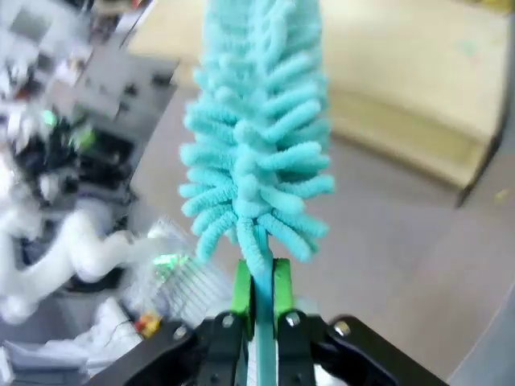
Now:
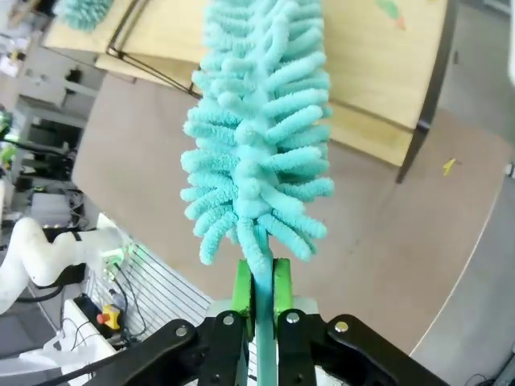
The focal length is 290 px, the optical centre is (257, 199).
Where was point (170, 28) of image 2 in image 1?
hidden
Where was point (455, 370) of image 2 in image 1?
out of view
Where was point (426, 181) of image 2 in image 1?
[481, 207]
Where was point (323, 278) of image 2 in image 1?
[382, 296]
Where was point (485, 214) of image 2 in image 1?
out of view
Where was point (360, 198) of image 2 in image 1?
[422, 220]
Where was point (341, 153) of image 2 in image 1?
[407, 178]
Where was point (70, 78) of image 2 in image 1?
[126, 94]
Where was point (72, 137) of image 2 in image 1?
[124, 150]
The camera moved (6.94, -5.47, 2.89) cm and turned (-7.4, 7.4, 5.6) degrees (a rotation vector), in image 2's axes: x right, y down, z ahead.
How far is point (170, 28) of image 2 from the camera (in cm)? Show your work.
Match in image 1: hidden, so can't triangulate
Estimated depth ≈ 31.2 cm
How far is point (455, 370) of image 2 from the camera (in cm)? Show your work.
Match in image 1: out of view, so can't triangulate
Estimated depth ≈ 109.0 cm
